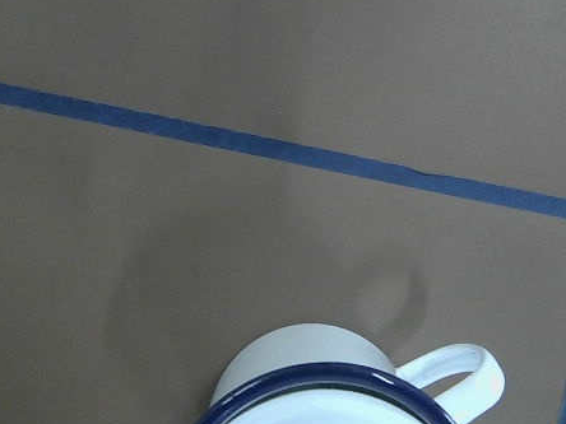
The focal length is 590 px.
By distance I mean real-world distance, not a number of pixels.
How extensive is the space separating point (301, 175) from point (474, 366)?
0.385 feet

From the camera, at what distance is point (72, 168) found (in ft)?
0.943

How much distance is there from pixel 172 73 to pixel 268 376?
6.22 inches

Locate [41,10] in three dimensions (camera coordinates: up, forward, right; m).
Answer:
(0.096, 0.286, -0.115)

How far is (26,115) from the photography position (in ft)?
0.941

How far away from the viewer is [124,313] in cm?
28.9

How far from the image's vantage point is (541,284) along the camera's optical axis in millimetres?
288

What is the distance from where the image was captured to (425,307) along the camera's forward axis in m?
0.289

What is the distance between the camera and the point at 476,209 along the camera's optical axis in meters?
0.288

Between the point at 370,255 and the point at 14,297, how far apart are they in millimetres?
173

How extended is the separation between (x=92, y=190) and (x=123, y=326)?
0.068m

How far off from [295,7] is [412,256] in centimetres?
13.4

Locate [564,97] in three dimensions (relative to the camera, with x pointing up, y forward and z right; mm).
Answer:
(56, 286, 138)

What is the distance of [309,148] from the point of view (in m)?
0.287

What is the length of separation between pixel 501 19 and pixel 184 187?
0.174 metres

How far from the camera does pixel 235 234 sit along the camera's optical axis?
0.288m

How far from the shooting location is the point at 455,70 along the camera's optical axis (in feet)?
0.939

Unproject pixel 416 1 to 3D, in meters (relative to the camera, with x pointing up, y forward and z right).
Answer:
(0.102, 0.286, 0.064)
